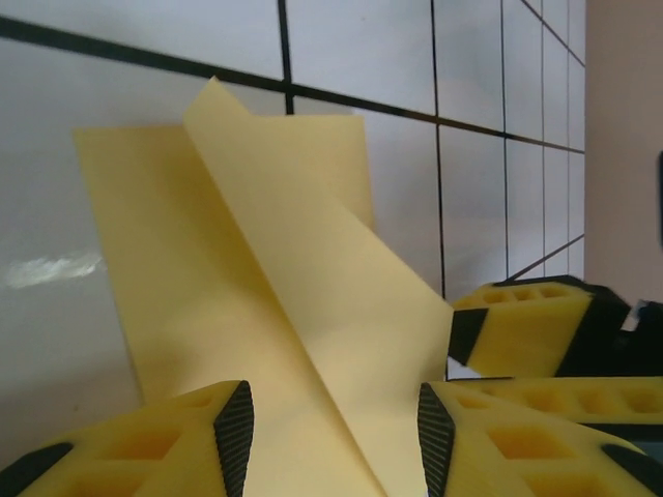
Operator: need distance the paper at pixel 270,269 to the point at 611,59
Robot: about 0.621 m
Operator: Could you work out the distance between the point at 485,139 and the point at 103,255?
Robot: about 0.226 m
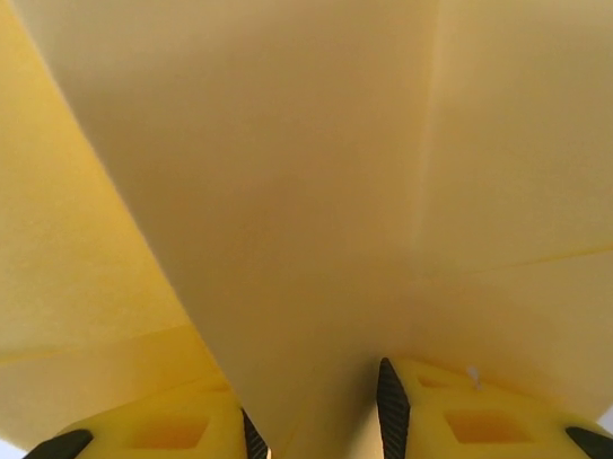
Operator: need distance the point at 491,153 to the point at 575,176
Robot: about 0.015 m
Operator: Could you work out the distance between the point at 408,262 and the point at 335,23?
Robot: about 0.046 m
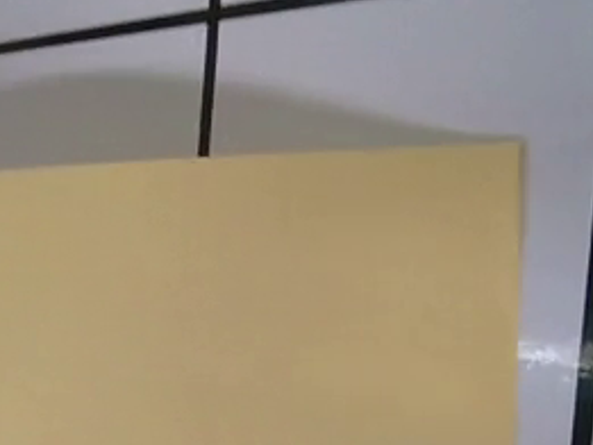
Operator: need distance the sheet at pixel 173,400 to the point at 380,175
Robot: about 0.078 m
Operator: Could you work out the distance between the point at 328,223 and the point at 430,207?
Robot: about 0.025 m
